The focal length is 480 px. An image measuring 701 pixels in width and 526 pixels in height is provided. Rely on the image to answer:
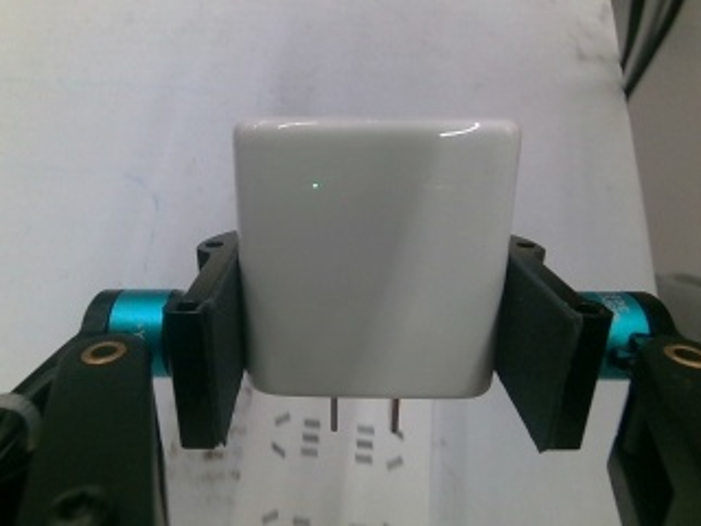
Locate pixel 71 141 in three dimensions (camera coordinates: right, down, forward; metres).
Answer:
(-0.190, -0.083, 0.311)

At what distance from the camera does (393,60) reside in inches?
13.44

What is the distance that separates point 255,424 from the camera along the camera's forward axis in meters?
0.222

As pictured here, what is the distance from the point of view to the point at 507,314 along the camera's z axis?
0.080 meters

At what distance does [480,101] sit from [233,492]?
0.285 metres

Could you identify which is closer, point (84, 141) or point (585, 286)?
point (585, 286)

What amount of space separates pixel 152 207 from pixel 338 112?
0.138m

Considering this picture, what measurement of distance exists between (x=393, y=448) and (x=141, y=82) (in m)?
0.295

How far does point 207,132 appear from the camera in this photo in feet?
1.038

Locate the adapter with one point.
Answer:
(373,264)

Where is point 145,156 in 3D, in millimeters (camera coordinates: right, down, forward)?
(-136, -71, 309)

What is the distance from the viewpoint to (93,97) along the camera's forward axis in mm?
326

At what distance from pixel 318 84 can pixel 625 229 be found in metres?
0.219

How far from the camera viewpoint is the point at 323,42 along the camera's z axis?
34.6 centimetres

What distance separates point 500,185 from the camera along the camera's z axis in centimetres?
7.3

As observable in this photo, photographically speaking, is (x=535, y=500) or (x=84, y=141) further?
(x=84, y=141)

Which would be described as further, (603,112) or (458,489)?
(603,112)

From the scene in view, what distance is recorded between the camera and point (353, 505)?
21.1 cm
